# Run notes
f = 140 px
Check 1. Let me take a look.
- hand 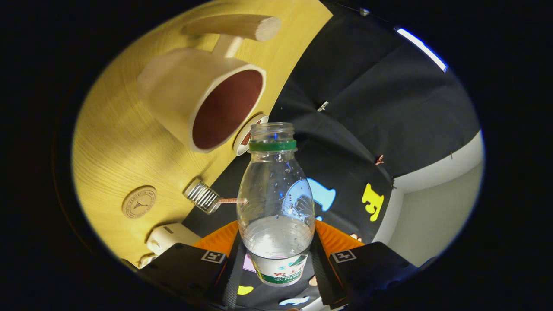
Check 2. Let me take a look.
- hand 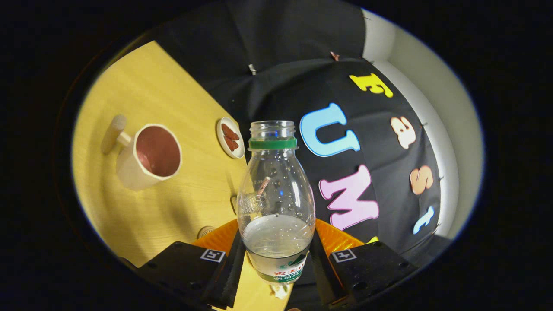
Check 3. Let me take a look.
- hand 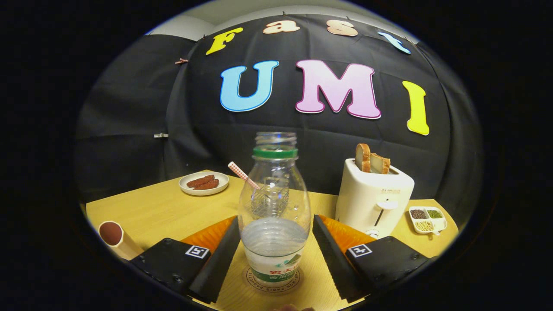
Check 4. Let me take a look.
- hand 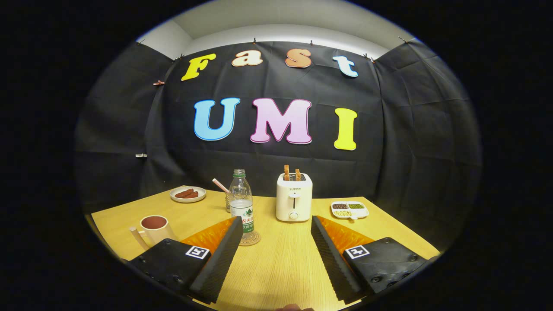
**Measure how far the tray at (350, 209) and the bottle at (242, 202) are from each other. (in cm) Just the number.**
40.7

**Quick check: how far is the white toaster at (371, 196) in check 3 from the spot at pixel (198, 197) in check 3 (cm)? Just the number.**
44.6

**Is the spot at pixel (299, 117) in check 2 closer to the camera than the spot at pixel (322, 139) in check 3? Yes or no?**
no

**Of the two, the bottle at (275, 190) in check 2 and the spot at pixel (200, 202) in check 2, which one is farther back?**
spot at pixel (200, 202) in check 2

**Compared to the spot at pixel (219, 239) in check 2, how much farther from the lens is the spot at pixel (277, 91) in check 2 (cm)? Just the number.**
77.8

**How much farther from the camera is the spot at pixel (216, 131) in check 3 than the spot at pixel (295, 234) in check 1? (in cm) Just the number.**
58.1

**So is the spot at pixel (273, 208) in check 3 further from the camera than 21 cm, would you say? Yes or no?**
no

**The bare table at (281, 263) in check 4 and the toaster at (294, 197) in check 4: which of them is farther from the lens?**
toaster

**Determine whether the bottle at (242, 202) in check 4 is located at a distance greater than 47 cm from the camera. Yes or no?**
no

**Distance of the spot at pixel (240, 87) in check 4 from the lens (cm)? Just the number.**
75.4

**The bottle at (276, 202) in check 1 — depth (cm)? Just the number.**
9.0

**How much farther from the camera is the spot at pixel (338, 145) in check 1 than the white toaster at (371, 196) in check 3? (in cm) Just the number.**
88.7

